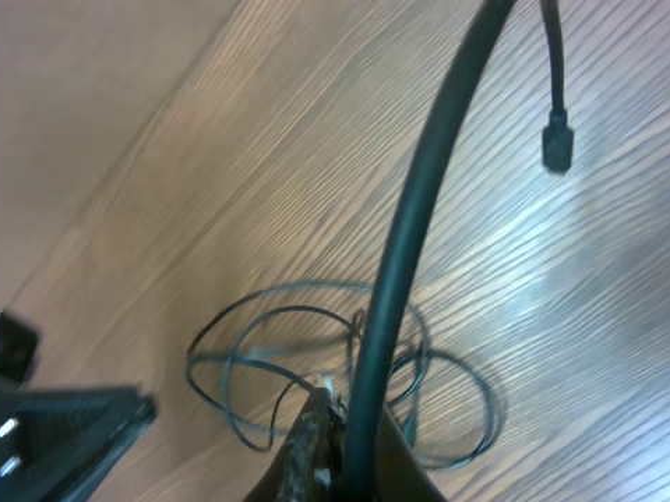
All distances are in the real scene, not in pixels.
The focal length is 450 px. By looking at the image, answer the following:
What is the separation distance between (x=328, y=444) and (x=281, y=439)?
0.481 m

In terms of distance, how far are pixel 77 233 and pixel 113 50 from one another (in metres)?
0.301

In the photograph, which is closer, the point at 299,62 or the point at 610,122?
the point at 610,122

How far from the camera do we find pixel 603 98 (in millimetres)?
344

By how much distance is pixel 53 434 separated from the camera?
25.4cm

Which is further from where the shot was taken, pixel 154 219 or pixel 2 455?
pixel 154 219

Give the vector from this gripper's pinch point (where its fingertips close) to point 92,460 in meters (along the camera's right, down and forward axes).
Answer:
(-0.141, 0.084, 0.167)

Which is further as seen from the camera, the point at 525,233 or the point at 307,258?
the point at 307,258

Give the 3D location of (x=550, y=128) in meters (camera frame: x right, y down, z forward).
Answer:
(0.177, -0.100, 0.362)

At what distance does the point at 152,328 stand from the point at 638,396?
54.4 centimetres

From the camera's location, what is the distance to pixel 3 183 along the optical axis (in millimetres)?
550

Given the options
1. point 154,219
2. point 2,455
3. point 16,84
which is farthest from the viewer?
point 154,219

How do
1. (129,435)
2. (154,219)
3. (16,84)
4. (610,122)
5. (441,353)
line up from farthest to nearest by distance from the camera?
(154,219) → (16,84) → (441,353) → (610,122) → (129,435)

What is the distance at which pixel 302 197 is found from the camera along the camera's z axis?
482mm

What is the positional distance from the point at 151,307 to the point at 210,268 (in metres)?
0.117

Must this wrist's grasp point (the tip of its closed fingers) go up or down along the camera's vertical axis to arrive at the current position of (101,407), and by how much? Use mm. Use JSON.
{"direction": "down", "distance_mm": 56}

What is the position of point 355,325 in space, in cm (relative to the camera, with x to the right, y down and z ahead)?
(2.1, 7.5, 45.9)

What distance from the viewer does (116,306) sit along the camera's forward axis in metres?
0.638

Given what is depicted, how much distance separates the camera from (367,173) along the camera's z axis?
444 millimetres

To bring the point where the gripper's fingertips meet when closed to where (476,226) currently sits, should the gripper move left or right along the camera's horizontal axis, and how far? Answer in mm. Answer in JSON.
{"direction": "right", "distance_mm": 122}

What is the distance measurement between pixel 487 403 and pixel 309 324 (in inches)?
7.67

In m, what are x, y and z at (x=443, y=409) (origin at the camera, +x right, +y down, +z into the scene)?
(0.102, 0.148, 0.420)

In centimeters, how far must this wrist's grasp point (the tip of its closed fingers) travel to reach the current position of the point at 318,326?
38.9

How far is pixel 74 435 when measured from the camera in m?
0.255

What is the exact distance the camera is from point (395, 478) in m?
0.060

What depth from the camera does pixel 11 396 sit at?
25.8cm

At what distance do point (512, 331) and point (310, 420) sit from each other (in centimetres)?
34.8
